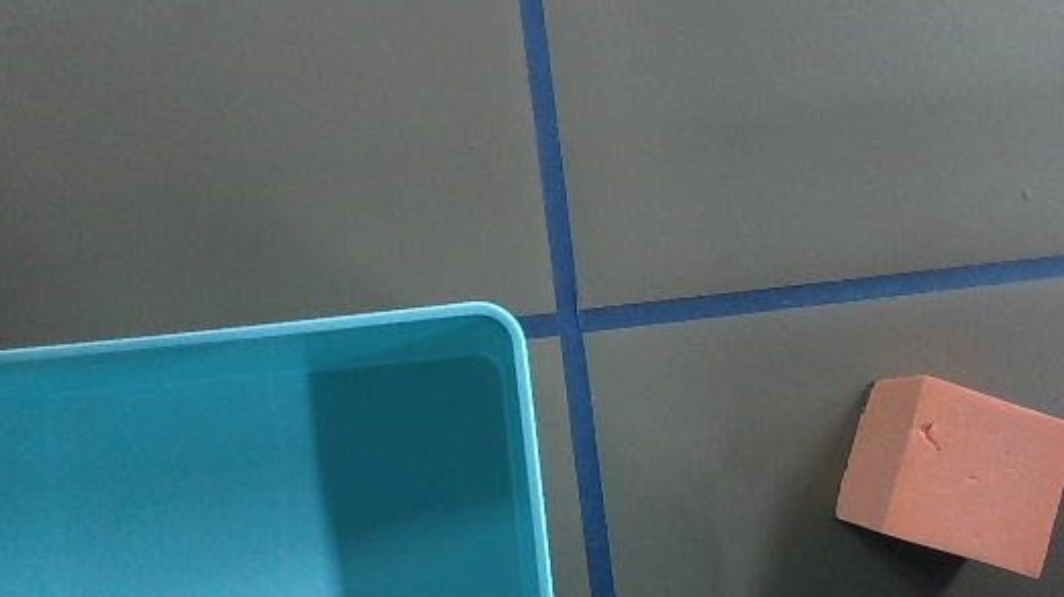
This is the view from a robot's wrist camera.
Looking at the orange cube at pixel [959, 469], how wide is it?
approximately 80 millimetres
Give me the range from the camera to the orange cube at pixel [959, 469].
approximately 352 millimetres
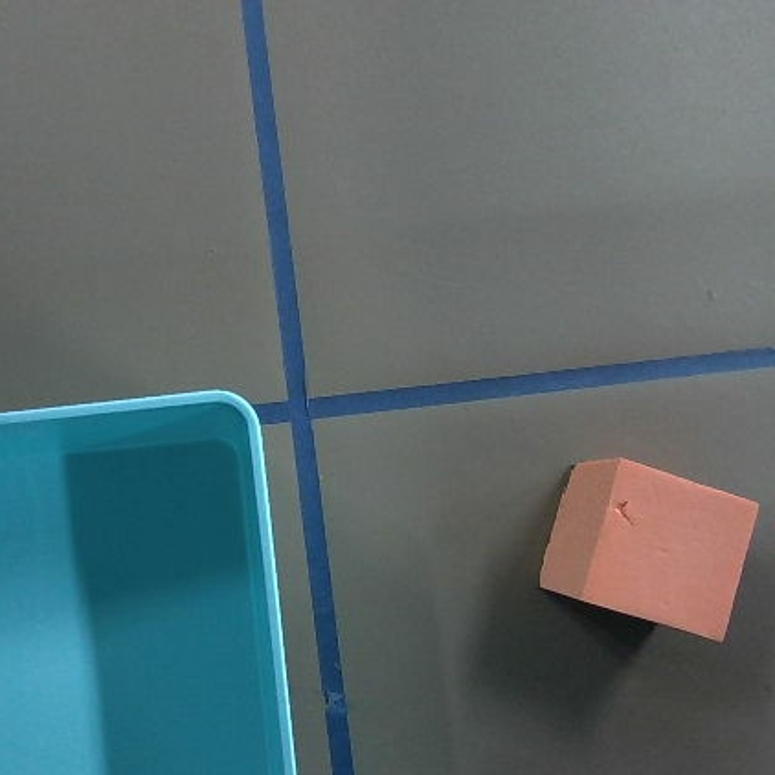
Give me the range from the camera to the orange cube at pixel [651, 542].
approximately 352 millimetres
